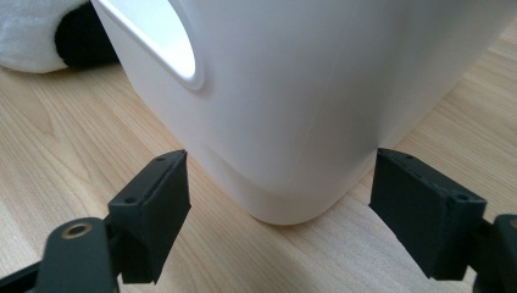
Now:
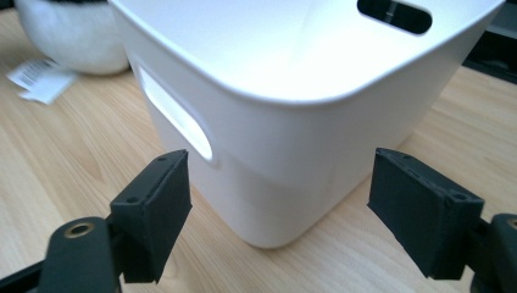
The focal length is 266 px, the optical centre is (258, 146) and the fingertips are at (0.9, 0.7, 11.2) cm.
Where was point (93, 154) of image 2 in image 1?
[43, 103]
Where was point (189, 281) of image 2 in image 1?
[174, 272]
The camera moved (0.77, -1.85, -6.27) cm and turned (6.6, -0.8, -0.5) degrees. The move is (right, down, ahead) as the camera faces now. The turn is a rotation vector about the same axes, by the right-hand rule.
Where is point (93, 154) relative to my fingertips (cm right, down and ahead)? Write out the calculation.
In image 1: (43, 103)
Lens distortion: small
Without the rotation = (43, 103) rotated by (-6.6, 0.8, 0.5) degrees = (52, 132)
Disparity in x = 52 - 93 = -41 px
Pixels from centre = 52 - 258 = -206 px
Depth = (focal length · move right - pixels from centre · move ahead) / disparity = (266 · 0.77 - (-206) · (-6.27)) / (-41) = (204.82 - 1291.62) / (-41) = -1086.8 / (-41) = 26.5 cm
Right of the camera = (x - centre x) · depth / focal length = (93 - 258) · 26.5 / 266 = -16.4 cm
Down from the camera = (y - centre y) · depth / focal length = (154 - 146) · 26.5 / 266 = 0.8 cm
From the fingertips = (right, down, depth) - fingertips = (-16.4, 0.8, 26.5) - (0.9, 0.7, 11.2) = (-17.3, 0.1, 15.3) cm
Between the fingers? no
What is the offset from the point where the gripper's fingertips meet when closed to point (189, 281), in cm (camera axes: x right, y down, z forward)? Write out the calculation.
In image 1: (174, 272)
Lens distortion: small
Without the rotation = (174, 272) rotated by (-6.6, 0.8, 0.5) degrees = (171, 310)
Disparity in y = 310 - 281 = 29 px
Pixels from centre = 310 - 146 = 164 px
Depth = (focal length · move down - pixels from centre · move ahead) / disparity = (266 · (-1.85) - 164 · (-6.27)) / 29 = (-492.1 - (-1028.28)) / 29 = 536.18 / 29 = 18.5 cm
Right of the camera = (x - centre x) · depth / focal length = (189 - 258) · 18.5 / 266 = -4.8 cm
Down from the camera = (y - centre y) · depth / focal length = (281 - 146) · 18.5 / 266 = 9.4 cm
From the fingertips = (right, down, depth) - fingertips = (-4.8, 9.4, 18.5) - (0.9, 0.7, 11.2) = (-5.7, 8.7, 7.3) cm
Between the fingers? no
